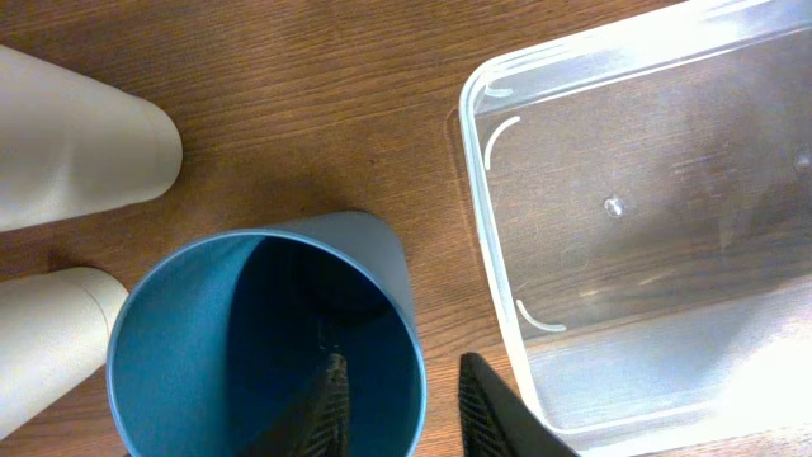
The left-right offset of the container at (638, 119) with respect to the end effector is 14.9 cm right.
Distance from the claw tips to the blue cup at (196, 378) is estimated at 8.5 cm.
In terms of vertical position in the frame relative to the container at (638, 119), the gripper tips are further down.
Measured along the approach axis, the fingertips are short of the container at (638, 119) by 19.6 cm.
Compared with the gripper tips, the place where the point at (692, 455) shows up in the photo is lower.
